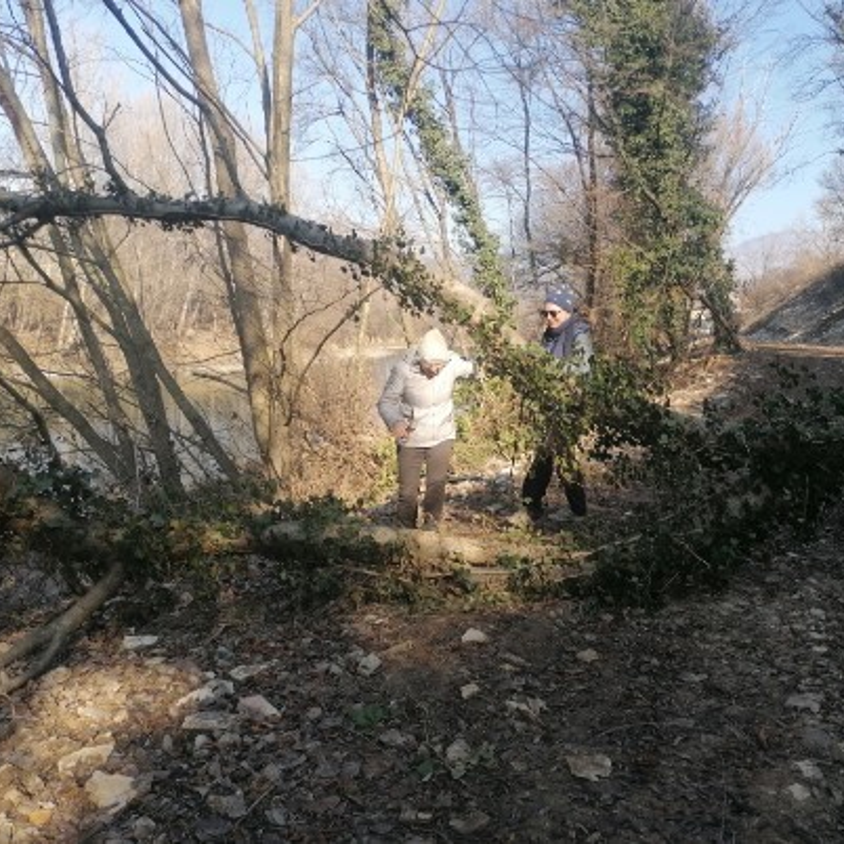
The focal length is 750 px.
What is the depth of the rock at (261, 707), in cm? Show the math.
Edge pixels: (239, 699), (279, 717)
Actual span ≈ 18.9 cm
Span in the image = sqrt((279 - 239)^2 + (717 - 699)^2) = 44 px
Distance = focal length * actual span / span in the image = 750 * 18.9 / 44 = 322.2 cm
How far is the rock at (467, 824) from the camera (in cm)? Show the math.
Edge pixels: (452, 829), (489, 815)
Actual span ≈ 13.3 cm
Span in the image = sqrt((489 - 452)^2 + (829 - 815)^2) = 40 px
Distance = focal length * actual span / span in the image = 750 * 13.3 / 40 = 249.4 cm
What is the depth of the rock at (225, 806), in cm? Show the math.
Edge pixels: (208, 804), (246, 805)
Actual span ≈ 13.3 cm
Span in the image = sqrt((246 - 208)^2 + (805 - 804)^2) = 38 px
Distance = focal length * actual span / span in the image = 750 * 13.3 / 38 = 262.5 cm
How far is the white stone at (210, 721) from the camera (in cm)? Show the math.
Edge pixels: (182, 720), (238, 722)
Actual span ≈ 23.4 cm
Span in the image = sqrt((238 - 182)^2 + (722 - 720)^2) = 56 px
Distance = focal length * actual span / span in the image = 750 * 23.4 / 56 = 313.4 cm
